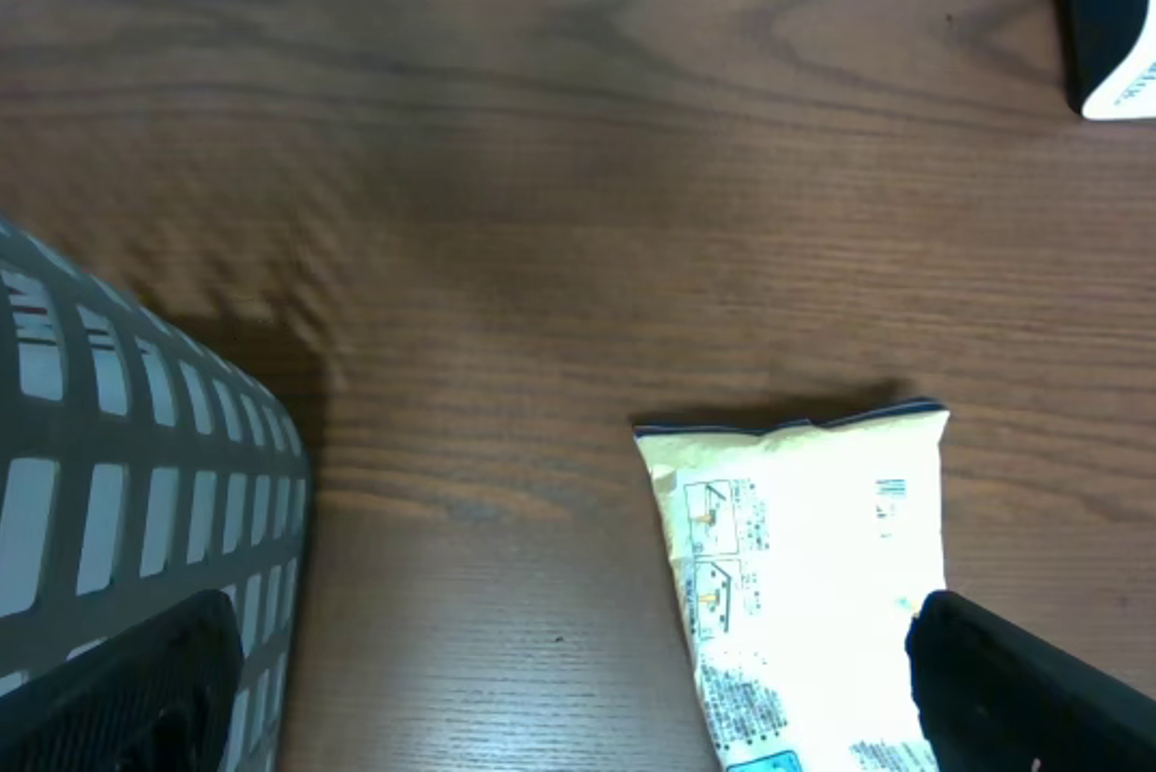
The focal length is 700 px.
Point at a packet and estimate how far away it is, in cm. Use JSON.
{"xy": [800, 504], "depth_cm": 28.7}
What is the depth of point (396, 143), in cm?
35.3
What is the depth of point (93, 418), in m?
0.145
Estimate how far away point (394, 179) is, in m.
0.350
